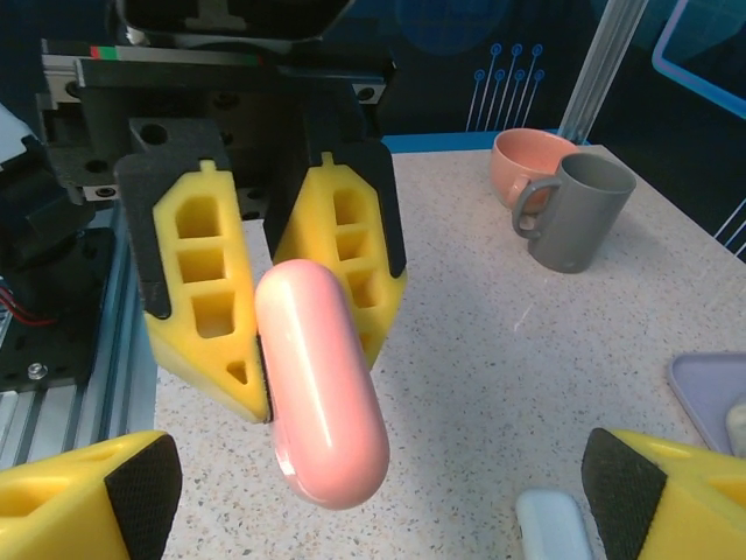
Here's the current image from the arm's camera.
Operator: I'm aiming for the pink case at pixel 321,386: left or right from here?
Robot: Left
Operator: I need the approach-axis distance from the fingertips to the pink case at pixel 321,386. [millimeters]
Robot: 11 millimeters
